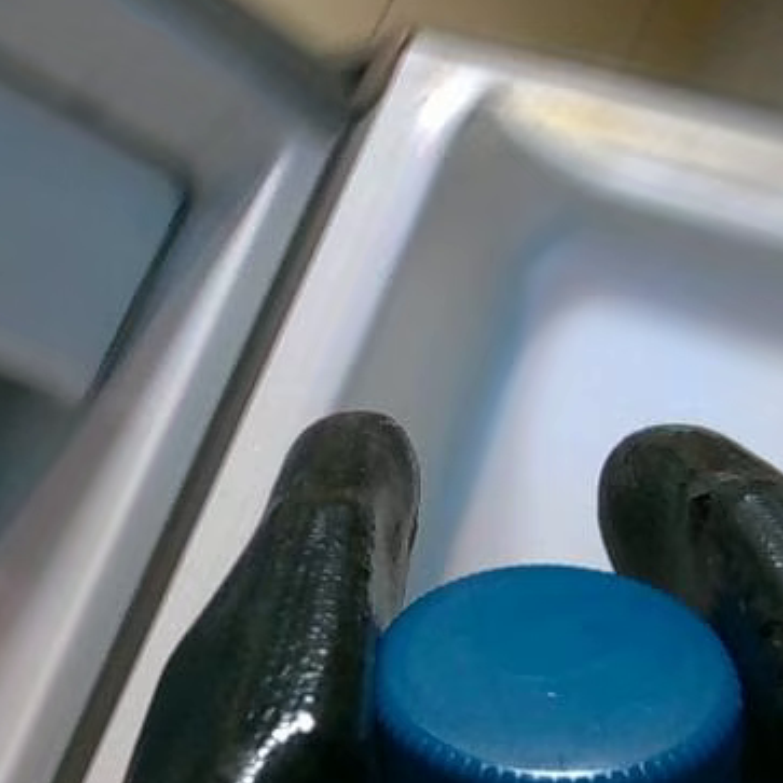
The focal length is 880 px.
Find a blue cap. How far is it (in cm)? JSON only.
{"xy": [561, 702], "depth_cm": 6.2}
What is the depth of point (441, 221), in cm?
22.7
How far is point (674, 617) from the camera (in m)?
0.069
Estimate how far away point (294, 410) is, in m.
0.211
